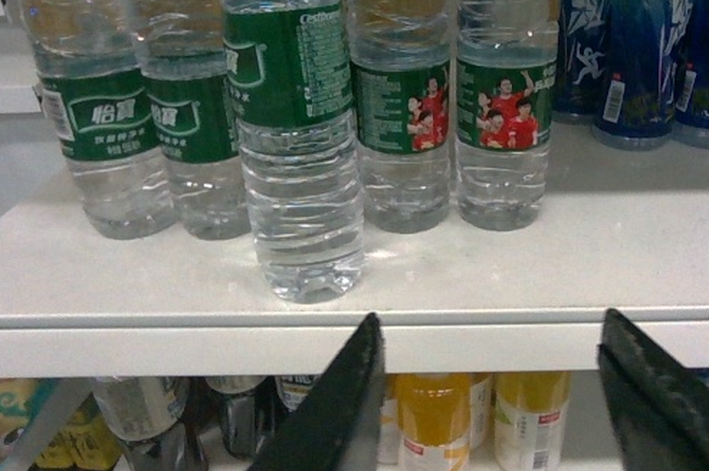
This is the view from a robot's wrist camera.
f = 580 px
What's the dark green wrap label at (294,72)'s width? Probably around 5.5 cm.
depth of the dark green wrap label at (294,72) Somewhere near 26.2 cm.
